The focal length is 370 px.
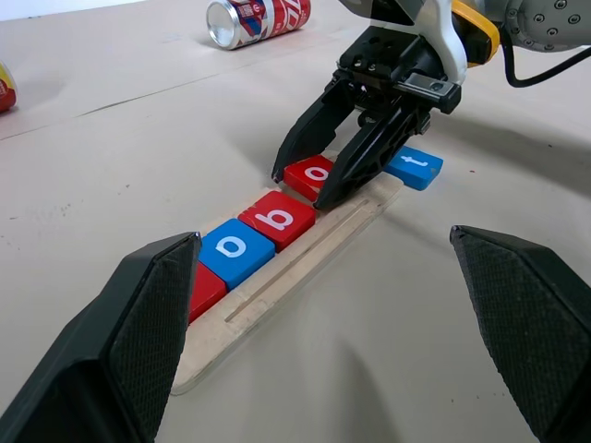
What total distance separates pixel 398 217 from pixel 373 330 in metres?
0.08

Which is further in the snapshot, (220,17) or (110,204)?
(220,17)

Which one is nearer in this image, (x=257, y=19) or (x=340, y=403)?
(x=340, y=403)

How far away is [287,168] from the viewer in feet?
0.75

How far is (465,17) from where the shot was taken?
0.21m

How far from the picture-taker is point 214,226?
0.671 feet

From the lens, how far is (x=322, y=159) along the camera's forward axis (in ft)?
0.78

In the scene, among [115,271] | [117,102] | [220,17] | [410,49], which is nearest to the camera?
[115,271]

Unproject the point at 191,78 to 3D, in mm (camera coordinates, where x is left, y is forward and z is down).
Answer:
(107, 369, -146)

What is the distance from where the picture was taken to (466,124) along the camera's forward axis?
1.001 feet

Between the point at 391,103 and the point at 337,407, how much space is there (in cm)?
16.2

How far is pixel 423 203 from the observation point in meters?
0.22

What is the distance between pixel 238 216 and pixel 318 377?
9.5cm

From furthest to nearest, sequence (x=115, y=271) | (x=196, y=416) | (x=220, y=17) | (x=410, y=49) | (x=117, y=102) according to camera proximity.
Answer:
1. (x=220, y=17)
2. (x=117, y=102)
3. (x=410, y=49)
4. (x=196, y=416)
5. (x=115, y=271)

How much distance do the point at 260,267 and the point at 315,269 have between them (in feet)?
0.09

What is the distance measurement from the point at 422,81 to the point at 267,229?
0.376 ft

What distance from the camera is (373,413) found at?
13.1 centimetres

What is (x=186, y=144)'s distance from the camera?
0.27 meters

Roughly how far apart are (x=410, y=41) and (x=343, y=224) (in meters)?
0.11

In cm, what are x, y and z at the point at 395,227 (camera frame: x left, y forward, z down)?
(-5.6, 20.7, 0.3)

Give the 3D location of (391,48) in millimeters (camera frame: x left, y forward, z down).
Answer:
(-52, 201, -96)

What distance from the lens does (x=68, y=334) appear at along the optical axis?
0.198ft

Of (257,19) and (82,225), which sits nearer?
(82,225)
